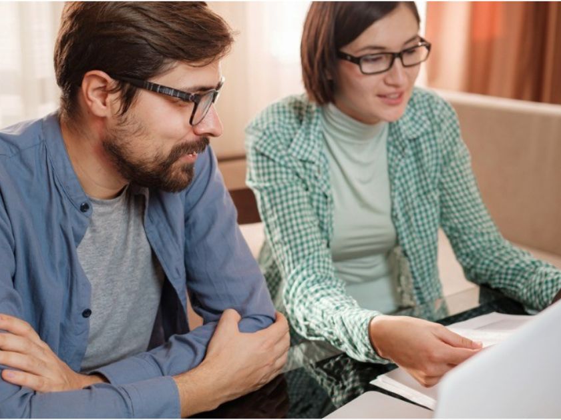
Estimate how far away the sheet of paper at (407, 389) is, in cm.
103.7
